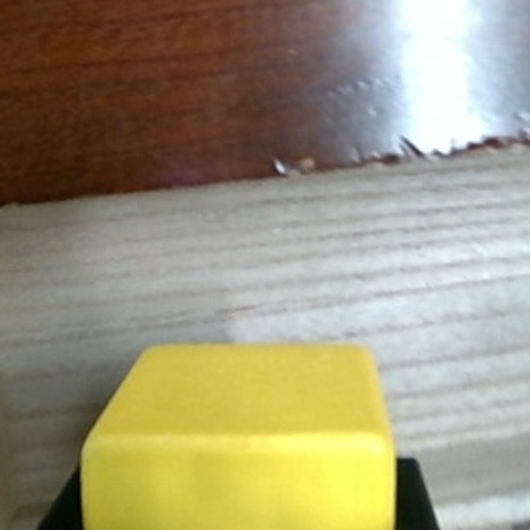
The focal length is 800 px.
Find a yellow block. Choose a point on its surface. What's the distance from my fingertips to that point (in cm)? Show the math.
Where the fingertips would meet: at (255, 500), depth ≈ 16.4 cm
Yellow block: at (236, 479), depth ≈ 13.3 cm
Ahead = object depth - fingertip depth = 13.3 - 16.4 = -3.1 cm
Right of the fingertips ≈ -0.1 cm
Down from the fingertips ≈ -1.5 cm
Straight-line distance = √(ahead² + right² + down²) = √((-3.1)² + (-0.1)² + (-1.5)²) = 3.4 cm
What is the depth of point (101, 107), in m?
0.161
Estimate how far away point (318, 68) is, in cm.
16.5
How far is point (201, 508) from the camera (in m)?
0.133
